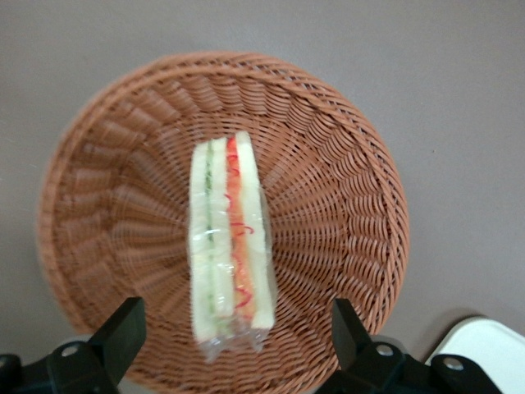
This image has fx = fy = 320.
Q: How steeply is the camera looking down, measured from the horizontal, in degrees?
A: Approx. 80 degrees.
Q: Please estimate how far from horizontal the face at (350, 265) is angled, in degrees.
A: Approx. 63 degrees.
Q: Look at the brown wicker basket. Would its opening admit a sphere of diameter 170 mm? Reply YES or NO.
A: YES.
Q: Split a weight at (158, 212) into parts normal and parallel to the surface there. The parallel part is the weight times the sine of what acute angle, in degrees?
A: Approx. 0 degrees.
